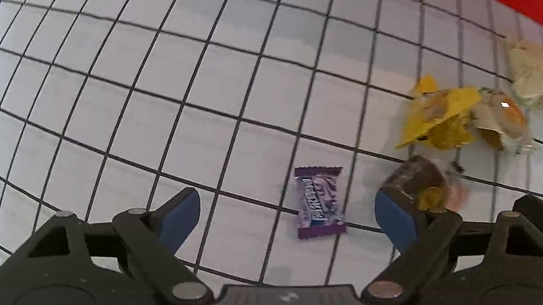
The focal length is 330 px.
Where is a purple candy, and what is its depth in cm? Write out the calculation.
Pixel: (320, 201)
Endpoints: (317, 166), (322, 236)
Apparent span = sqrt((322 - 317)^2 + (236 - 166)^2) = 70 px
Physical span ≈ 4.2 cm
Depth = focal length * physical span / apparent span = 330 * 4.2 / 70 = 19.8 cm
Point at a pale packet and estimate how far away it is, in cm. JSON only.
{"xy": [540, 75], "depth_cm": 21.1}
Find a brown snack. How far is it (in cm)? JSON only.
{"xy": [418, 182], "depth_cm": 17.8}
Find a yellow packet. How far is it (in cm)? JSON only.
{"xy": [440, 117], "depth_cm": 18.4}
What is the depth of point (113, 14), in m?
0.22
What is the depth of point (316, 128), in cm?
21.0
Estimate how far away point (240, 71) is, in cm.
21.7
